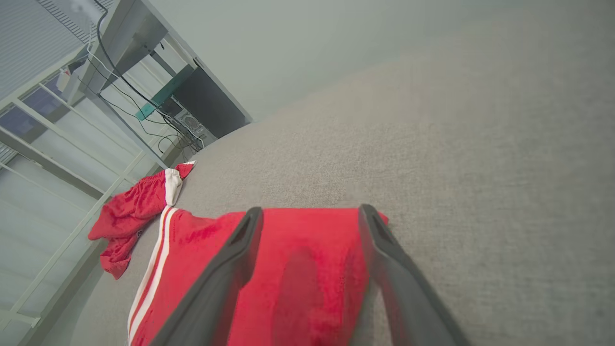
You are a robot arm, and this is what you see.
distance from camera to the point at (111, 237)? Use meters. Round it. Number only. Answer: 0.38
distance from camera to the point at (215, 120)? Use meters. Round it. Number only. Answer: 1.41
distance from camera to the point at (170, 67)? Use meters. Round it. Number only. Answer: 1.51
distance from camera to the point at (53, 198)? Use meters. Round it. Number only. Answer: 1.52
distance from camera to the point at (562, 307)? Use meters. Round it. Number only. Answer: 0.08
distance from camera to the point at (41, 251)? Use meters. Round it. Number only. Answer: 1.44
